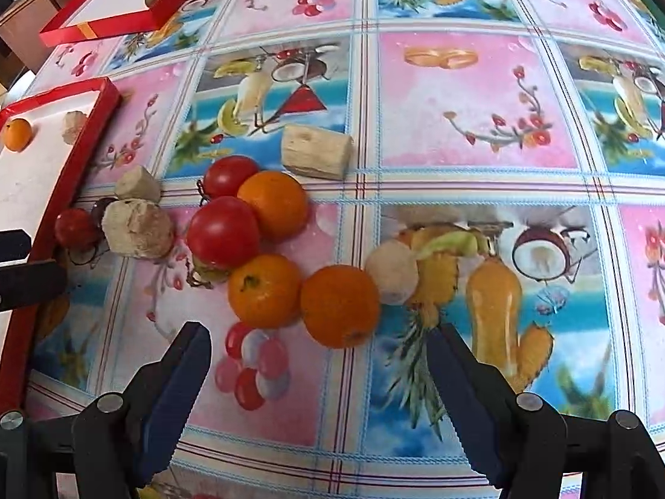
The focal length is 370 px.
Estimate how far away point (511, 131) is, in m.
0.200
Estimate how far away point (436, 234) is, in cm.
18.4
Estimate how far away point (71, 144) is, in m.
0.273
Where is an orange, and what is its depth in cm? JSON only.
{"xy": [340, 305], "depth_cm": 14.7}
